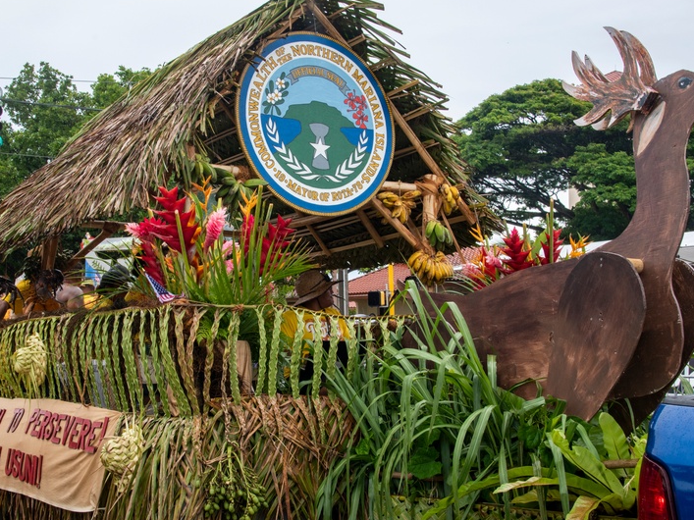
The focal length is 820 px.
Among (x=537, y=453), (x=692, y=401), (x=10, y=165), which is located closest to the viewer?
(x=692, y=401)

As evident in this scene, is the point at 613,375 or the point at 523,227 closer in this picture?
the point at 613,375

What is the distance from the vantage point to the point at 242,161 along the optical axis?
8020mm

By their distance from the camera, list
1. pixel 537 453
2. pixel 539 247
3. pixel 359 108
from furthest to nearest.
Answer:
pixel 359 108, pixel 539 247, pixel 537 453

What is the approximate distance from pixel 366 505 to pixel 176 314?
121 centimetres

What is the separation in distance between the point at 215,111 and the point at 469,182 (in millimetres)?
3178

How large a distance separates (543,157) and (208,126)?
85.3ft

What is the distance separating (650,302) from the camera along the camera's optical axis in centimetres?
343

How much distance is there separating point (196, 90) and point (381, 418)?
3.49m

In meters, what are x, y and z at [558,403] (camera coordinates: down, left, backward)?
(0.58, -0.85, -3.38)

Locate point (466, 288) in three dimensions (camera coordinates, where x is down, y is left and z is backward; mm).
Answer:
(197, -810, -5644)

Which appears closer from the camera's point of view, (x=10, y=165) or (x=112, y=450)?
(x=112, y=450)

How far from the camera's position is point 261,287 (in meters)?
4.09

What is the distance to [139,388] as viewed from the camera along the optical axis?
3.92 meters

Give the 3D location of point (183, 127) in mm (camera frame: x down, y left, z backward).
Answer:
(-994, 1225, -6082)

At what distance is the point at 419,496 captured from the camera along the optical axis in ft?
10.9

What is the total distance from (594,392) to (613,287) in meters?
0.41

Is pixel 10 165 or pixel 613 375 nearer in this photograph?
pixel 613 375

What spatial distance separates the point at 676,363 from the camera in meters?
3.31

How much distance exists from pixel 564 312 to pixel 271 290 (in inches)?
58.3

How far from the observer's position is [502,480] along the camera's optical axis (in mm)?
2964

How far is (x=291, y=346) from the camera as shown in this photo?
12.9 ft

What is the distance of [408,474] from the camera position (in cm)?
329
